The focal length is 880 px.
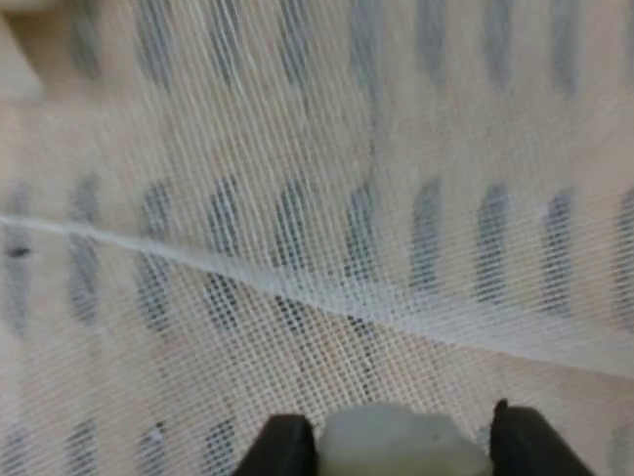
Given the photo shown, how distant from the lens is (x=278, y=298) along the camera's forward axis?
0.569 feet

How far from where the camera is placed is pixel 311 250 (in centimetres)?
17.2

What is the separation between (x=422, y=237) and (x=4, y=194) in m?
0.08

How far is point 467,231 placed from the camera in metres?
0.17

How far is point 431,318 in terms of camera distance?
17.3 centimetres

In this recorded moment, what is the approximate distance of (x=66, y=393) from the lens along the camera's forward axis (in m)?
0.17

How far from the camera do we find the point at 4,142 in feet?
0.56

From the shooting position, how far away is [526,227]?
174 mm

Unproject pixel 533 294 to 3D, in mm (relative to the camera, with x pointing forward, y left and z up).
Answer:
(174, -43, -11)

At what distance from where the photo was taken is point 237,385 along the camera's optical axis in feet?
0.57

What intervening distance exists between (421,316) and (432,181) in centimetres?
2.7

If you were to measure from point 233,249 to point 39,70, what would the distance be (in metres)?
0.05

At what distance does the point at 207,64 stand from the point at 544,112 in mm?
67

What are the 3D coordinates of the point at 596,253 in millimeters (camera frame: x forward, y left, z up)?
(174, -56, -3)

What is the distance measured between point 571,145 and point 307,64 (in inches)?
2.17

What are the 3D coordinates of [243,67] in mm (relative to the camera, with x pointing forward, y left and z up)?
(174, 14, 33)

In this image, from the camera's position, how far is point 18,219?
0.17 m
